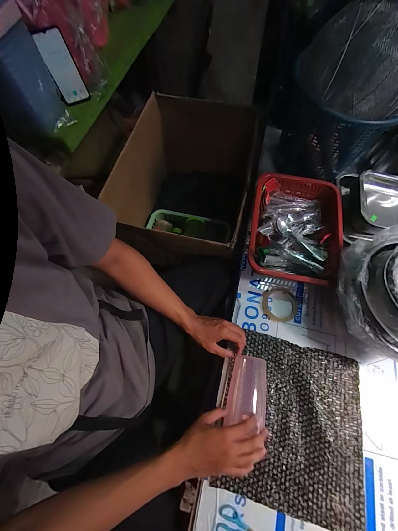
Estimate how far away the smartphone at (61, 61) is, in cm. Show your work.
Opposite edges: (43, 30), (79, 103)
Physical span across the view ≈ 20.3 cm
Apparent span = sqrt((79 - 43)^2 + (103 - 30)^2) = 81 px
Focal length ≈ 230 px
Depth = focal length * physical span / apparent span = 230 * 20.3 / 81 = 57.6 cm
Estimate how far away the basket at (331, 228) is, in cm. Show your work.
Opposite edges: (296, 176), (296, 281)
Physical span across the view ≈ 31.4 cm
Apparent span = 281 - 176 = 105 px
Depth = focal length * physical span / apparent span = 230 * 31.4 / 105 = 68.8 cm
